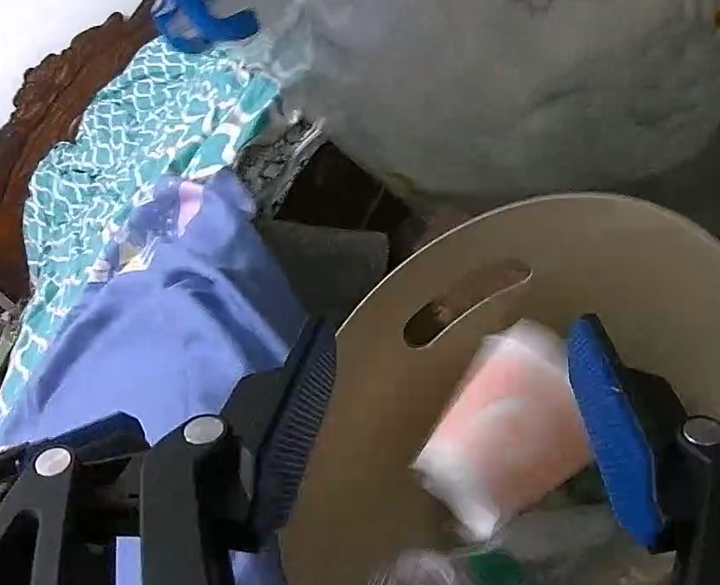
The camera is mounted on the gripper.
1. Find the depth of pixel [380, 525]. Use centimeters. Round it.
Close to 26cm.
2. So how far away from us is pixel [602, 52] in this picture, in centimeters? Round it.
18cm, roughly.
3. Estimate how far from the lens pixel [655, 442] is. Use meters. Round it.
Estimated at 0.07m.
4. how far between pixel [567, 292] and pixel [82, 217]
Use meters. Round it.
About 1.56m, straight-line.
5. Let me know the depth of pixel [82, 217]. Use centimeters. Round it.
About 146cm from the camera.
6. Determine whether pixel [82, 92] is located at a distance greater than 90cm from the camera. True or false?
True.
